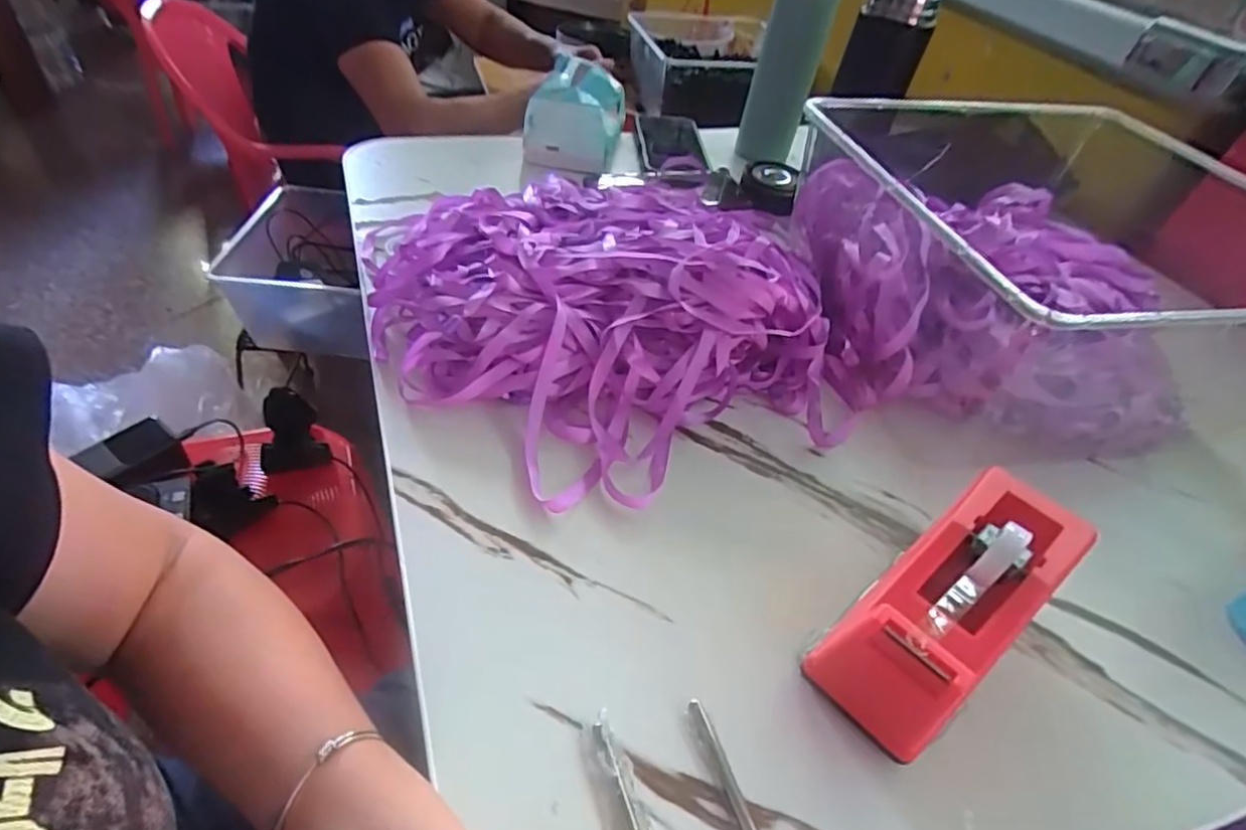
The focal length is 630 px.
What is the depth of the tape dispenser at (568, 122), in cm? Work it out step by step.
Opposite edges: (575, 56), (575, 173)
Real size ~ 13.5 cm
Size in pixels = 173 - 56 = 117 px
Depth = focal length * real size / size in pixels = 630 * 13.5 / 117 = 72.7 cm
